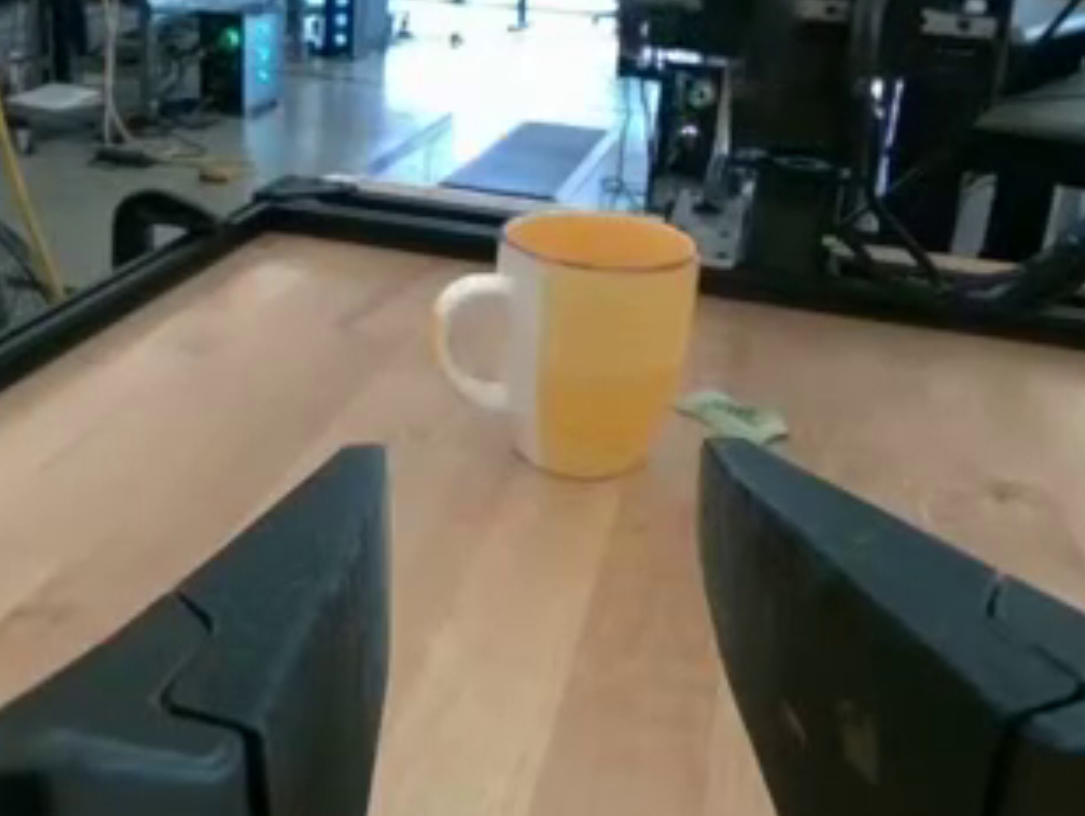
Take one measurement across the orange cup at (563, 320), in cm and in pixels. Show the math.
Physical size ≈ 12.2 cm
Edges: (555, 473), (569, 208)
Size in pixels = √((569 - 555)² + (473 - 208)²) = 265 px
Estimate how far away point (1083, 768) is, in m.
0.053
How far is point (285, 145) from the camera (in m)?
4.487
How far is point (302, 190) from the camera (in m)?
0.864
